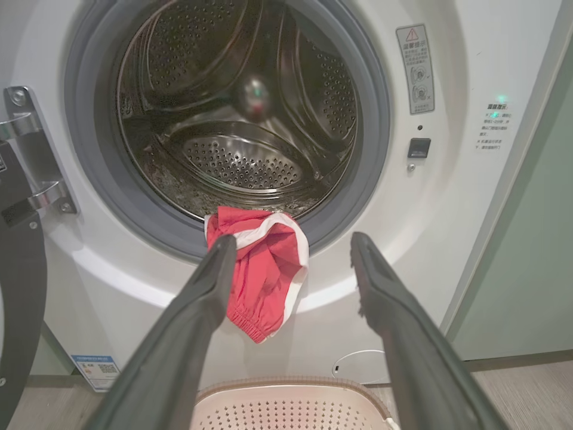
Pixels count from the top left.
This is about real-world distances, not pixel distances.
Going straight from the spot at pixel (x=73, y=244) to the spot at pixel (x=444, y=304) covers 519 millimetres.
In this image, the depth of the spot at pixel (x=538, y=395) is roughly 550 millimetres.
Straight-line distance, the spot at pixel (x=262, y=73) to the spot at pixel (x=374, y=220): 403 millimetres.
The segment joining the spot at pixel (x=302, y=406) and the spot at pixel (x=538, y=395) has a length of 487 millimetres.
